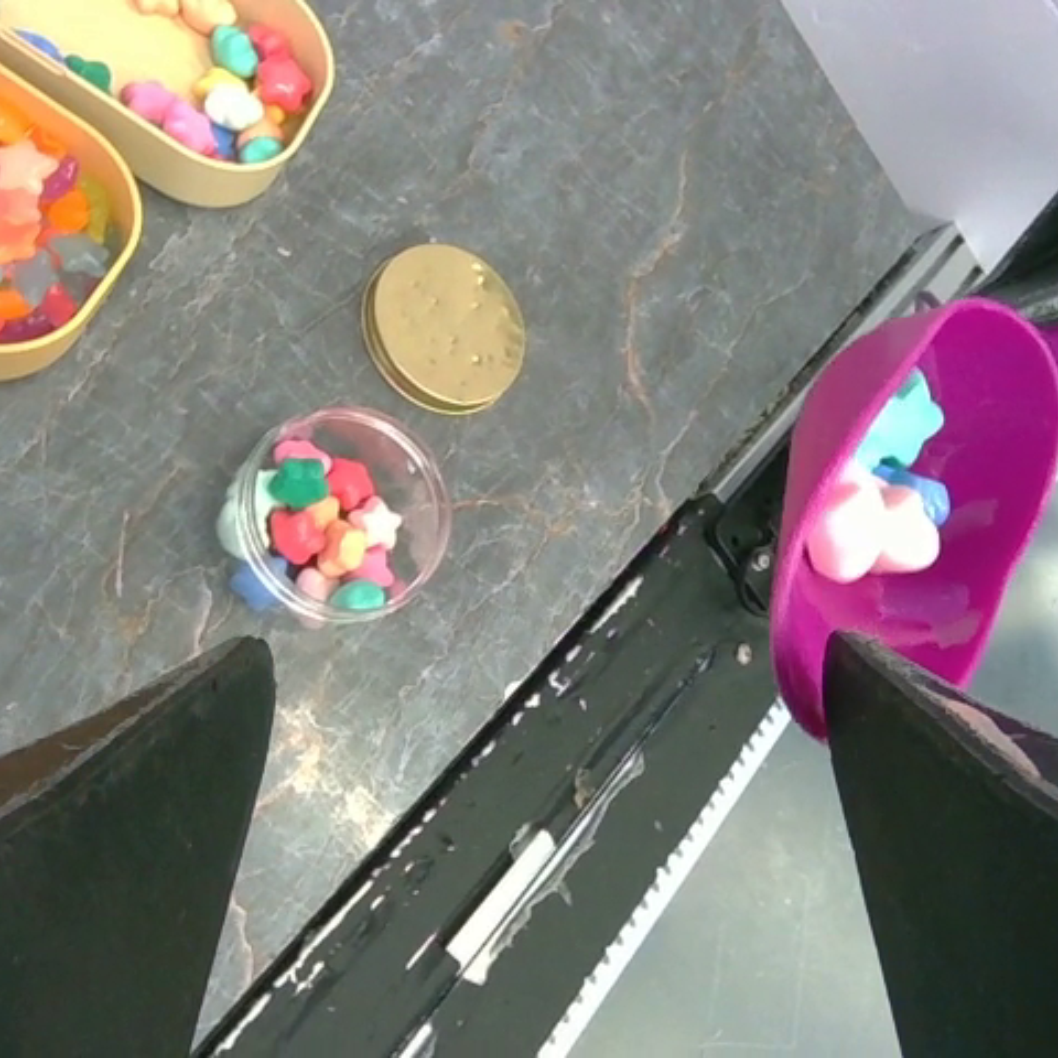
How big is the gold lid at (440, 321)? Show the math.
True span ~ 8.2 cm
Opposite edges: (405, 251), (483, 407)
Apparent span = sqrt((483 - 405)**2 + (407 - 251)**2) = 174 px
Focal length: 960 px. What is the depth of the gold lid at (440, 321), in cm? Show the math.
Depth = focal length * true span / apparent span = 960 * 8.2 / 174 = 45.2 cm
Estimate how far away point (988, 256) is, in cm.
76.2
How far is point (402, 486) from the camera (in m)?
0.416
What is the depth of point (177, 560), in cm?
38.0
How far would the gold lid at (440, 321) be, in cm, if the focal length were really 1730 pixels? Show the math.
Depth = focal length * true span / apparent span = 1730 * 8.2 / 174 = 81.5 cm
